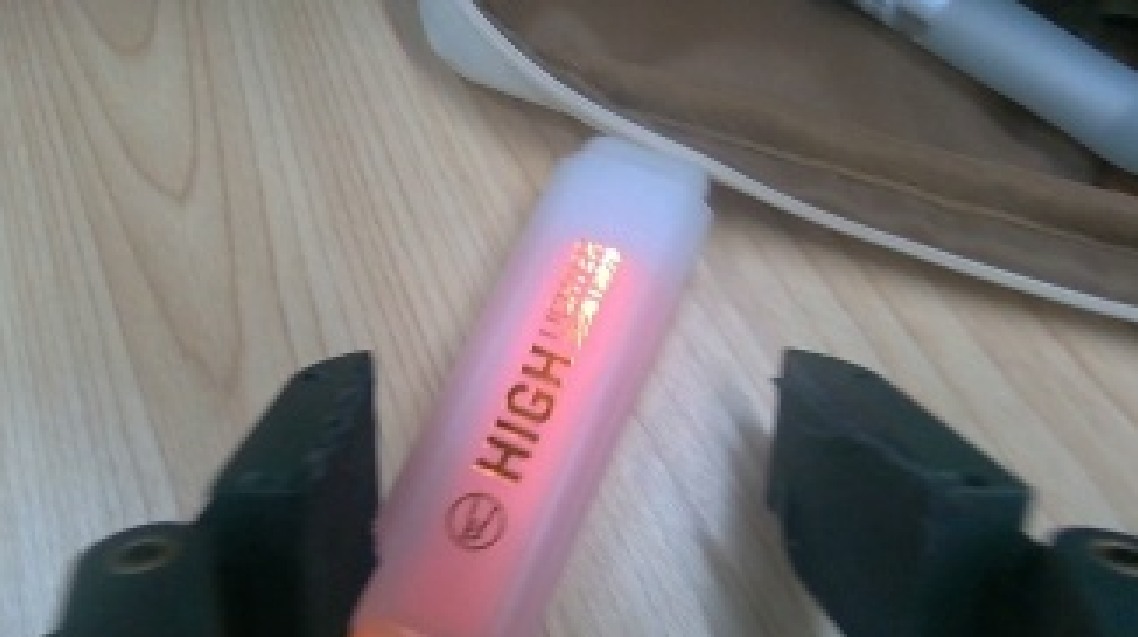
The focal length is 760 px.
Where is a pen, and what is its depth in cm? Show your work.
Location: (996, 50)
Opposite edges: (1005, 91), (1046, 18)
Apparent span = sqrt((1046 - 1005)^2 + (91 - 18)^2) = 84 px
Actual span: about 1.2 cm
Distance = focal length * actual span / apparent span = 760 * 1.2 / 84 = 10.9 cm
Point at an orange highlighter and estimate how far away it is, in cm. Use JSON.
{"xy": [540, 453], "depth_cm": 9.7}
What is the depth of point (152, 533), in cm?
6.4
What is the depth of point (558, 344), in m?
0.10
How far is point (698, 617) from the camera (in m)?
0.10
